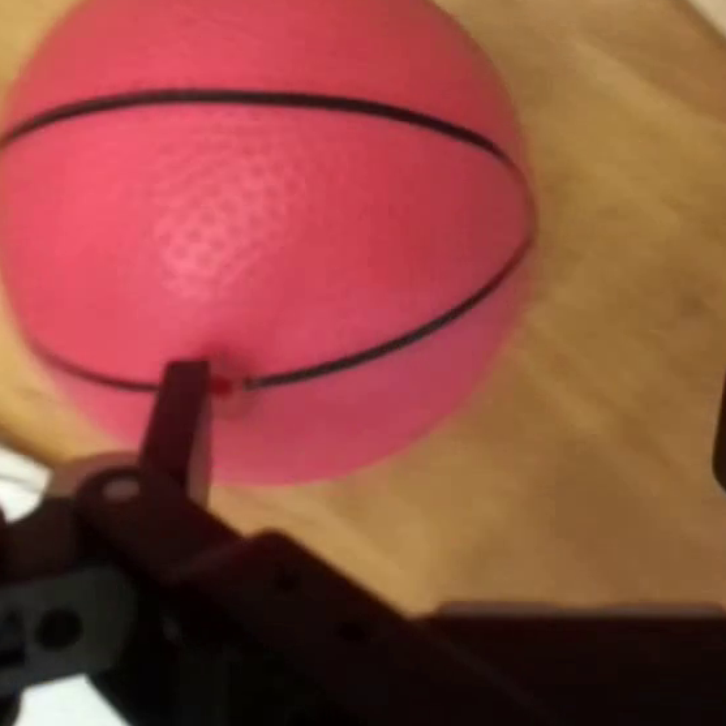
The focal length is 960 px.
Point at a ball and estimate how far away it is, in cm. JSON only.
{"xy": [257, 205], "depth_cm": 15.5}
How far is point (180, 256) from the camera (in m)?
0.16
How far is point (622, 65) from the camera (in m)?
0.26
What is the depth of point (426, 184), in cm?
16.2
